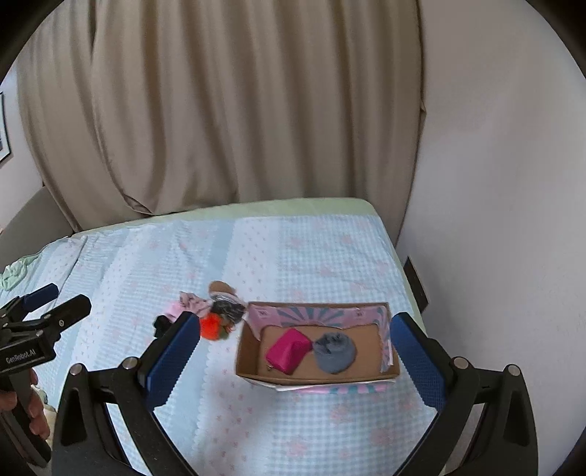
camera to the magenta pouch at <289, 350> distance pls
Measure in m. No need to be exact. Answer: 0.45 m
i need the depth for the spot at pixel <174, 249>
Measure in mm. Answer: 780 mm
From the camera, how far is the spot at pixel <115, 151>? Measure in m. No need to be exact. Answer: 0.68 m
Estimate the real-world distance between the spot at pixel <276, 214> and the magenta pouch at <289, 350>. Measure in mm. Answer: 560 mm
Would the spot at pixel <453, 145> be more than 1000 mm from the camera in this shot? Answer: nope
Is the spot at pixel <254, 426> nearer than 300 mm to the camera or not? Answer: nope
